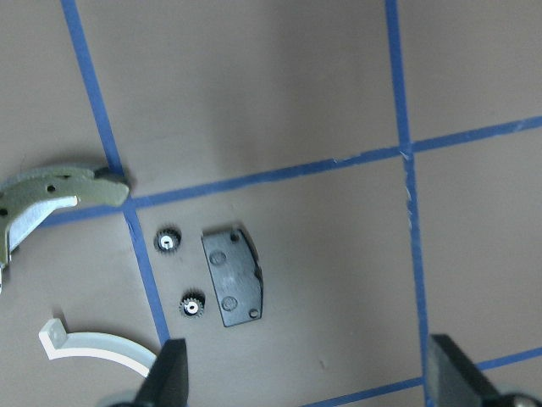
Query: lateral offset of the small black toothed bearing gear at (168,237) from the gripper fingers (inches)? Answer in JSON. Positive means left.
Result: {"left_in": 4.4}
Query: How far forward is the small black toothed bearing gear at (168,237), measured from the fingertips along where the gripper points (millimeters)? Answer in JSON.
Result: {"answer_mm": 214}
